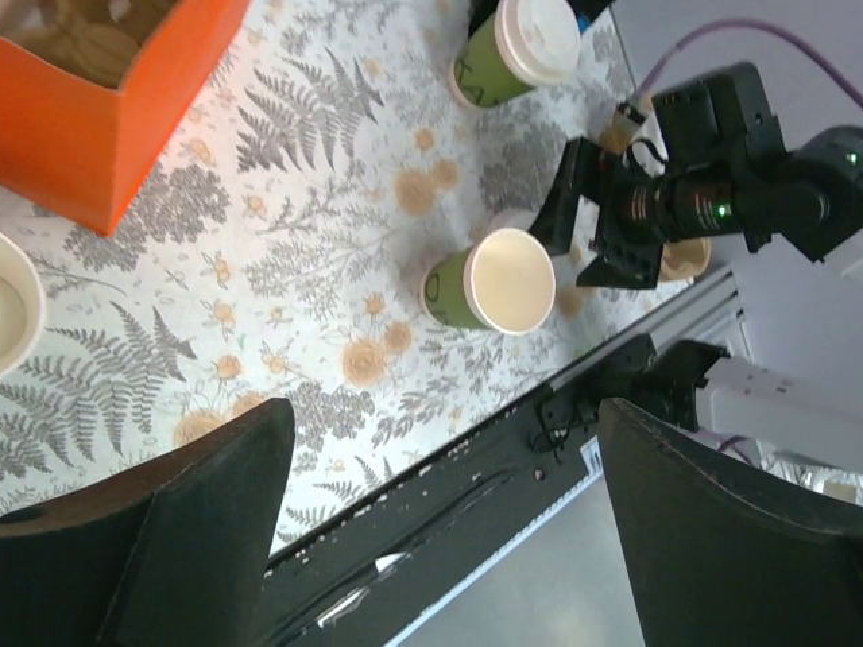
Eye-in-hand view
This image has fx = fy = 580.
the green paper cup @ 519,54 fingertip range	43.6 cm
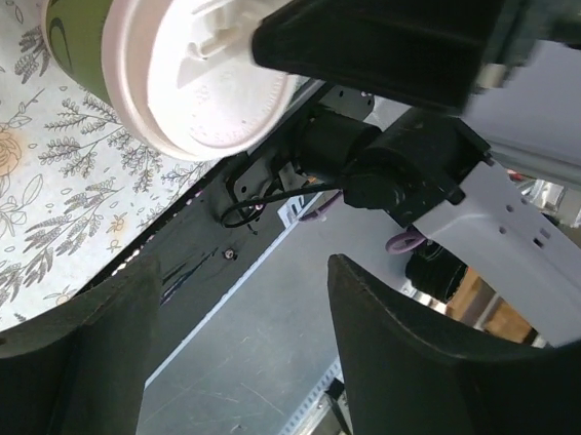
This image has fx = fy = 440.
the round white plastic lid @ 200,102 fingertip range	6.5 cm
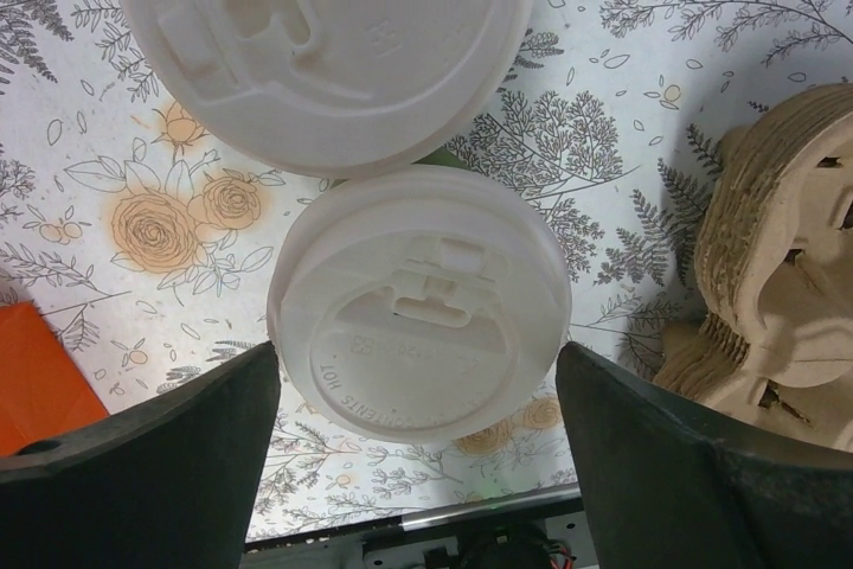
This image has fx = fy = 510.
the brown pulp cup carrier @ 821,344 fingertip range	18.8 cm
